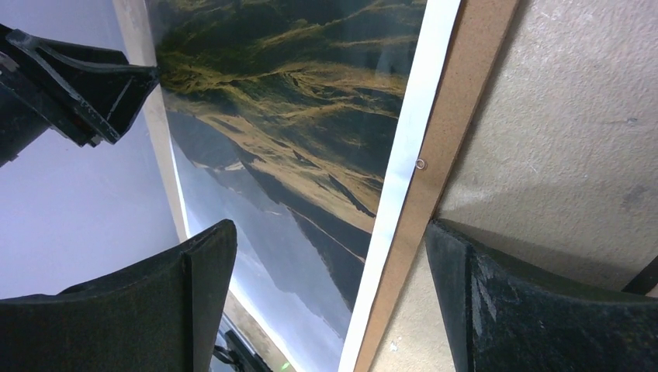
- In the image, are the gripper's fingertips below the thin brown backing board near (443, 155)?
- Yes.
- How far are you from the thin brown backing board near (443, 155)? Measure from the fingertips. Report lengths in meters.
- 0.056 metres.
